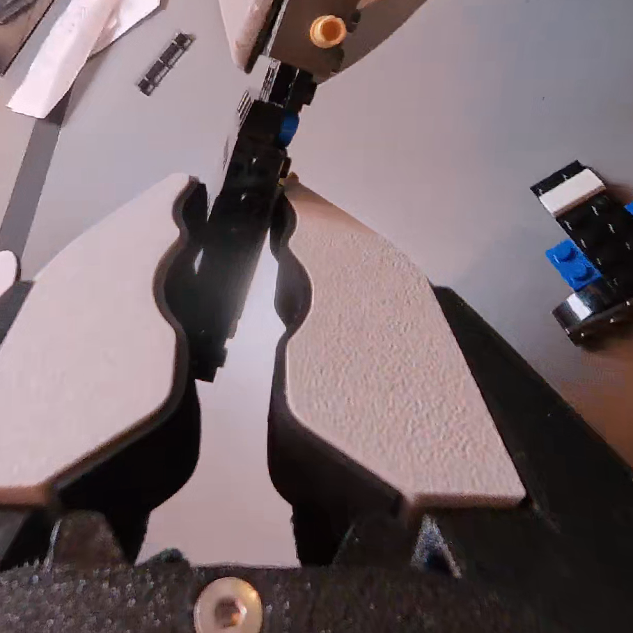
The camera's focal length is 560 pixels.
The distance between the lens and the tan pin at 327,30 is 105 millimetres.
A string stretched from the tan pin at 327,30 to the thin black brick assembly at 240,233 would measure 45 millimetres.
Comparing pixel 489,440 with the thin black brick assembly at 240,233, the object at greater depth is the thin black brick assembly at 240,233.
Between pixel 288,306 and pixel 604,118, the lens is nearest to pixel 288,306.
